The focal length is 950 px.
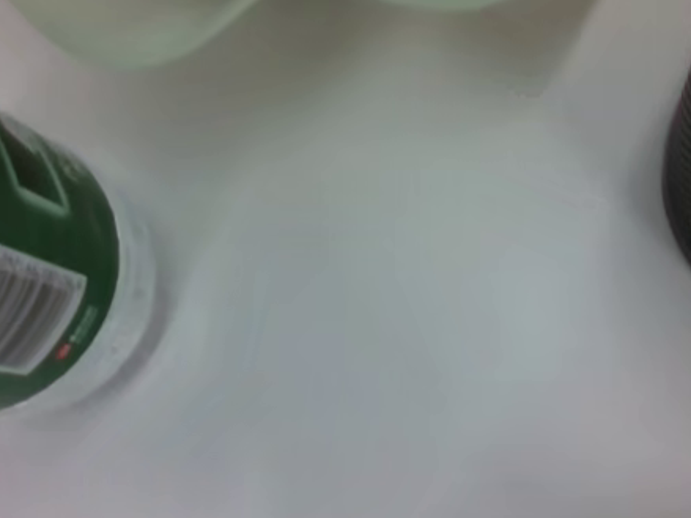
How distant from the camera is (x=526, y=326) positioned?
0.202 m

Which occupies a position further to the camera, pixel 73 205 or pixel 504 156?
pixel 504 156

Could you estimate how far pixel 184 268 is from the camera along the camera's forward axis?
22.0 cm

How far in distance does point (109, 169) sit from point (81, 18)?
0.160ft

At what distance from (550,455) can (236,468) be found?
0.219 feet

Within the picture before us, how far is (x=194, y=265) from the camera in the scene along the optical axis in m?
0.220

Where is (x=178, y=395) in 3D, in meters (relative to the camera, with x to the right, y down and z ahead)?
(-0.037, 0.030, 0.214)

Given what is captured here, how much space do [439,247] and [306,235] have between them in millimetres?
31

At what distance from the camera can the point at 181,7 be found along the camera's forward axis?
0.697ft

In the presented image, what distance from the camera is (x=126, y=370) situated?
0.218m

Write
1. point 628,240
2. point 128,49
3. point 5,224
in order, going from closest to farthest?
point 5,224 → point 128,49 → point 628,240

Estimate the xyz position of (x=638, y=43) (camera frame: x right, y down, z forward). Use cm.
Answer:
(6.5, -4.8, 20.9)

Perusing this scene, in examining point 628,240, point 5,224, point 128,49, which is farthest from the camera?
point 628,240

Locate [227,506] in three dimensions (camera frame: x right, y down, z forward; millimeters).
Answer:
(-25, 53, 207)

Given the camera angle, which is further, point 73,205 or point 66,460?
point 66,460

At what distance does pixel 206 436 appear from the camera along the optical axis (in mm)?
211

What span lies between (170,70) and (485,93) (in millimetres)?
76

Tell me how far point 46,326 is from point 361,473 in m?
0.072

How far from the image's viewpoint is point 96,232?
0.185m

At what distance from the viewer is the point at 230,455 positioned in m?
0.209

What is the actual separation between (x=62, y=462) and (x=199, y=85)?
9.2 centimetres

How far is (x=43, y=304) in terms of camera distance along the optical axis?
6.64 inches

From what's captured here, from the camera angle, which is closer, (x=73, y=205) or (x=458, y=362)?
(x=73, y=205)
